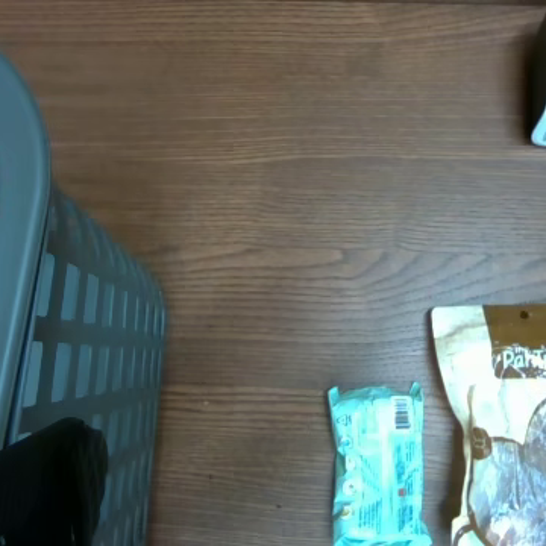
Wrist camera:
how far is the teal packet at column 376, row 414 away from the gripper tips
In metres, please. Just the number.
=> 0.312
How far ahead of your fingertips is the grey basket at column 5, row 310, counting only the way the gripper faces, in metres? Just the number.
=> 0.042
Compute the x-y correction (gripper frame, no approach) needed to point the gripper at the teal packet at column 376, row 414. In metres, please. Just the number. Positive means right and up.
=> (+0.035, -0.202)
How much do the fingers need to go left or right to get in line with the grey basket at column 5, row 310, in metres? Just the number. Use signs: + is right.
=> -0.087
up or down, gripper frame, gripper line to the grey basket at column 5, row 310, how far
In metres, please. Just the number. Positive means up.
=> +0.006
